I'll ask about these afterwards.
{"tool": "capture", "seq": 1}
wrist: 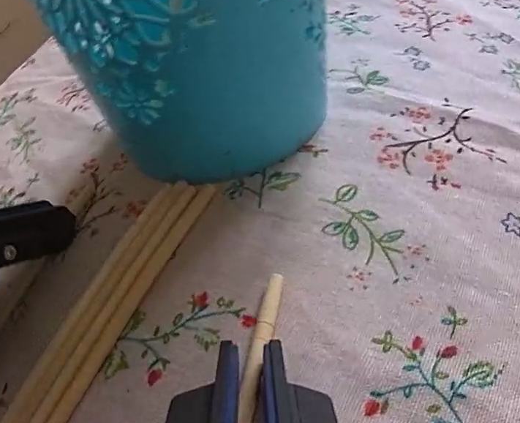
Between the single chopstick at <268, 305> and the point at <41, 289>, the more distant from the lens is the point at <41, 289>.
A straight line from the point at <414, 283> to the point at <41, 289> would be 14 centimeters long.
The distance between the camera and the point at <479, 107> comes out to 19 centimeters.
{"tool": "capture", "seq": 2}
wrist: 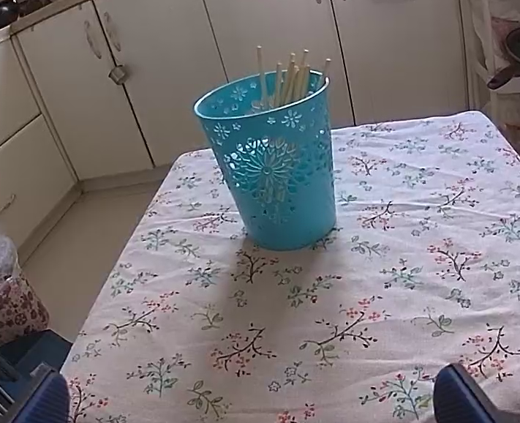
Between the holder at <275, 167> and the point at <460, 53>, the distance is 105 centimeters.
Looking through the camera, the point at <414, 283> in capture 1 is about 14 centimeters away.
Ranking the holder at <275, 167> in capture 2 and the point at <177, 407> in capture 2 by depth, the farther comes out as the holder at <275, 167> in capture 2.
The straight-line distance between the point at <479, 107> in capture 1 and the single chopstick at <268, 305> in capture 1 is 13 centimeters.
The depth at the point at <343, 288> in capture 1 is 14 centimeters.
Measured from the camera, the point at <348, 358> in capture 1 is 12 centimeters away.
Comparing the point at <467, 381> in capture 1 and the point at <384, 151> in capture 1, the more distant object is the point at <384, 151> in capture 1.
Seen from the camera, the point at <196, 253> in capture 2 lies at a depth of 50 centimeters.
